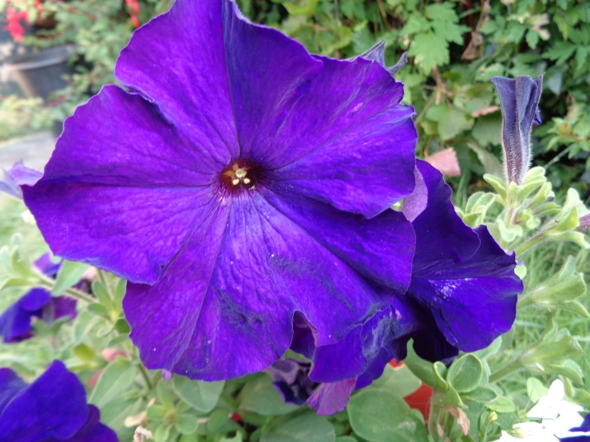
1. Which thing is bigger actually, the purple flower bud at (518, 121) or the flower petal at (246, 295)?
the flower petal
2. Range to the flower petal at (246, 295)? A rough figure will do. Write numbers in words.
seventeen centimetres
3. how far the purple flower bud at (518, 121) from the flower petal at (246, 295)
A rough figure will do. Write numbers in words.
nine centimetres
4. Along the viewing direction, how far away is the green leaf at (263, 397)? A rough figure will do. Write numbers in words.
twenty-three centimetres
